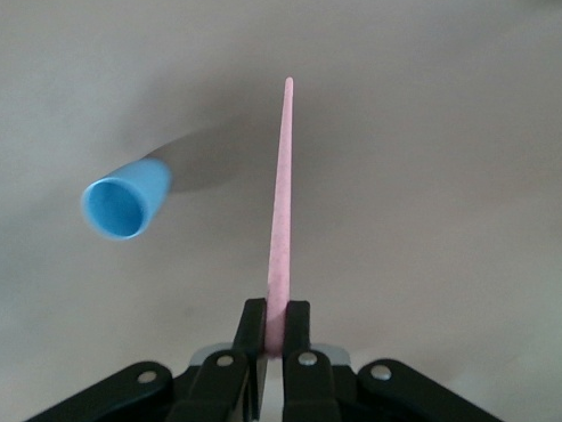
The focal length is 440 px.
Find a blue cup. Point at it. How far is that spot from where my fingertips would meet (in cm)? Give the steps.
Where the fingertips would meet: at (276, 323), depth ~ 16.4 cm
Blue cup: at (119, 203), depth ~ 54.8 cm
Forward = object depth - fingertip depth = 54.8 - 16.4 = 38.4 cm
Right of the fingertips ~ -22.2 cm
Down from the fingertips ~ -0.9 cm
Distance = sqrt(forward**2 + right**2 + down**2) = sqrt(38.4**2 + (-22.2)**2 + (-0.9)**2) = 44.4 cm
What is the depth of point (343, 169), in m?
0.583
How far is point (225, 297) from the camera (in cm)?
67.2
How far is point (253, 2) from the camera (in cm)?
51.6
